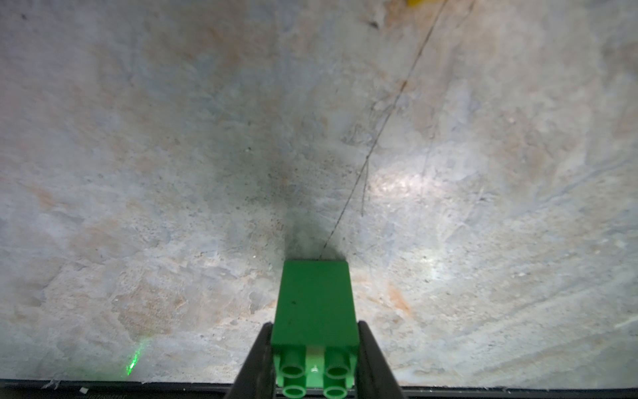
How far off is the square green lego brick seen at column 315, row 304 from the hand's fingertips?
That's about 1.2 cm.

